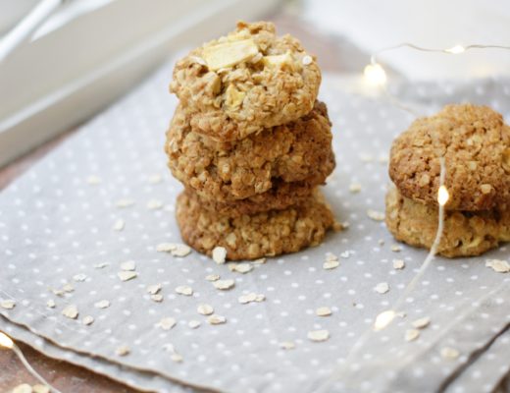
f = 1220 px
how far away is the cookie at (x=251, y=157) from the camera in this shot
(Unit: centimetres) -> 51.1
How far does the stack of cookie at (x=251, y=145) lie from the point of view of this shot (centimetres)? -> 51.1
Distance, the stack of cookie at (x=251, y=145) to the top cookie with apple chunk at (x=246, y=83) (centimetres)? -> 2.7
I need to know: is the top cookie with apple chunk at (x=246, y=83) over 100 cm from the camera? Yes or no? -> No.
